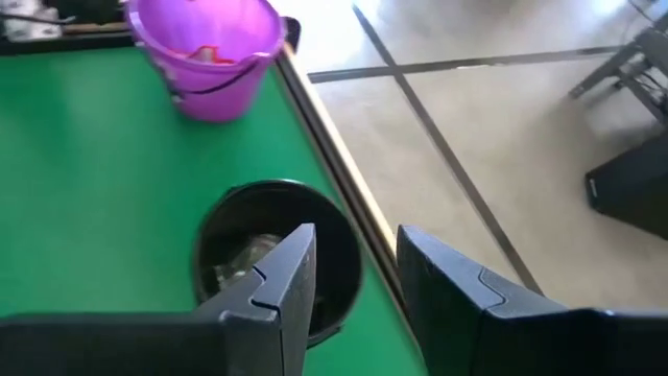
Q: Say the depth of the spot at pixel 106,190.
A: About 38.5 cm
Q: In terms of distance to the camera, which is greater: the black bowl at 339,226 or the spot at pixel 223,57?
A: The spot at pixel 223,57
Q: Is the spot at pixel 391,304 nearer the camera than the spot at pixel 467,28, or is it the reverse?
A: The spot at pixel 391,304
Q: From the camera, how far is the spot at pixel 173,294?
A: About 35.4 cm
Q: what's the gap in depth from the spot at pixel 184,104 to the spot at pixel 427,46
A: About 180.5 cm
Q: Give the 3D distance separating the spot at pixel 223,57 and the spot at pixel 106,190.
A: About 24.3 cm
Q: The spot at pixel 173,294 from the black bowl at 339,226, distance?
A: About 18.9 cm
